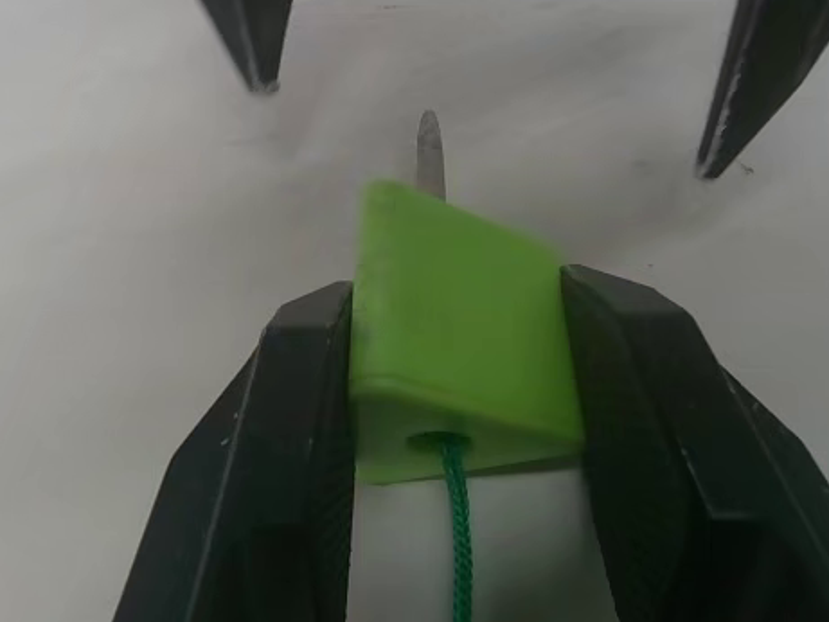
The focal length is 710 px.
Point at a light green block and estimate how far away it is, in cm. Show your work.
Position in the image: (457, 308)
Edge pixels: (437, 200), (473, 470)
Apparent size = √((473 - 437)² + (470 - 200)²) = 272 px
Physical size ≈ 3.5 cm
Distance = focal length × physical size / apparent size = 710 × 3.5 / 272 = 9.1 cm
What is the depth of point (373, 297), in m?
0.083
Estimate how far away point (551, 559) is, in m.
0.084
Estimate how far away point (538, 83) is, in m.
0.130
